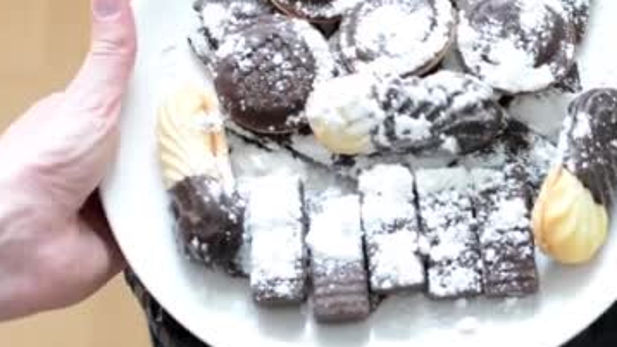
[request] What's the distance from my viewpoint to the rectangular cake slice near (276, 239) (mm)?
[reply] 851
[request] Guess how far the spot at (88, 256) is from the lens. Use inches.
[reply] 35.9
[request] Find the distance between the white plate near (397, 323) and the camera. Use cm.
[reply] 86.9
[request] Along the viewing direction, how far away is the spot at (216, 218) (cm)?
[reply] 84.9
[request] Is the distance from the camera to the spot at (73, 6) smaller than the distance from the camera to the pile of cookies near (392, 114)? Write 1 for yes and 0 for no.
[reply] 0
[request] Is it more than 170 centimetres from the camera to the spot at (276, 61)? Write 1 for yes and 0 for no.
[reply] 0
